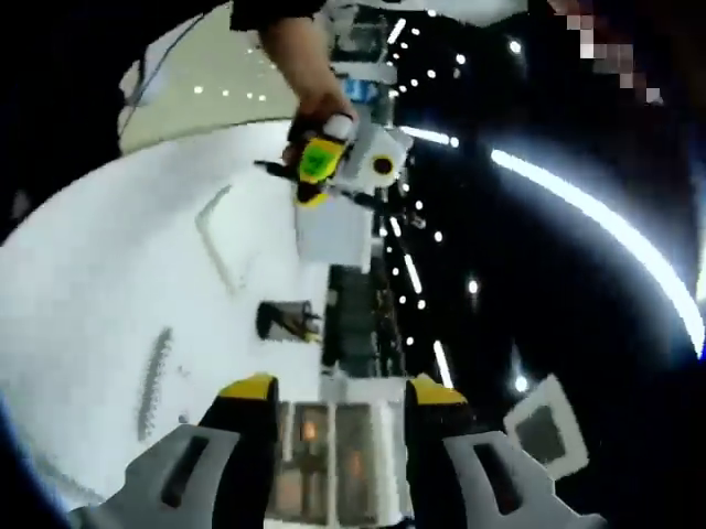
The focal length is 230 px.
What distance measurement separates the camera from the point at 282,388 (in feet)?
1.797

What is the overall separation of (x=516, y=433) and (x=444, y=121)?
4779 millimetres

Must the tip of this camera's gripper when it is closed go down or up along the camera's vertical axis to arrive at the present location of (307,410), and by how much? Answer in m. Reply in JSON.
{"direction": "down", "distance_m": 0.164}

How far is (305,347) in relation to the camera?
2.901 feet

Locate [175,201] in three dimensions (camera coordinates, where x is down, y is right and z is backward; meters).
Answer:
(-0.074, -0.175, -0.187)

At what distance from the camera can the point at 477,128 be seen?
2529mm

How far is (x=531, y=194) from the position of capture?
1.825 meters

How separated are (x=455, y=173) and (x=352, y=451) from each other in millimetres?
4159

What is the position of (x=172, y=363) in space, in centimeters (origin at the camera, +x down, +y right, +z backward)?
(9.0, -17.3, -17.3)

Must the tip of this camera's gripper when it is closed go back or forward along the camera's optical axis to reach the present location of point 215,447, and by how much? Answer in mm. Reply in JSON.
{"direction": "back", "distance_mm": 79}

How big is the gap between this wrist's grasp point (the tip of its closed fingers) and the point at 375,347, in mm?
5378

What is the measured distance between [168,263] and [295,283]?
0.582m

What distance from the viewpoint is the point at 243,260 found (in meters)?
0.368

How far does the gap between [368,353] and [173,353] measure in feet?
17.394

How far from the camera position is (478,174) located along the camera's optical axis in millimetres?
2781

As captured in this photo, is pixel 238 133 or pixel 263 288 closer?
pixel 238 133

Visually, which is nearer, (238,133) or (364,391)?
(238,133)

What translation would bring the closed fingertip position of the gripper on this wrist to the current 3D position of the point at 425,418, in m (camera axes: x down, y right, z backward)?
(-0.003, 0.017, 0.058)

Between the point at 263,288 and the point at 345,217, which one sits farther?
the point at 345,217

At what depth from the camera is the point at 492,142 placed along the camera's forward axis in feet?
7.463

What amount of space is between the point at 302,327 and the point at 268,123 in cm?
43.6

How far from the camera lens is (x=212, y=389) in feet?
0.785

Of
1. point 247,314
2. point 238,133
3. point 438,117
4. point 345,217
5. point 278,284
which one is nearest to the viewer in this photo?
point 238,133

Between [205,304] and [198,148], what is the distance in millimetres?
192

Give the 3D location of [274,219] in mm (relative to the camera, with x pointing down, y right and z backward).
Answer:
(-127, -172, -534)

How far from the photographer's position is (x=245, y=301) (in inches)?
14.74

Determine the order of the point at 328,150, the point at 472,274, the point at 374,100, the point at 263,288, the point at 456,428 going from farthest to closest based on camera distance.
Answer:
the point at 374,100 > the point at 472,274 > the point at 263,288 > the point at 328,150 > the point at 456,428
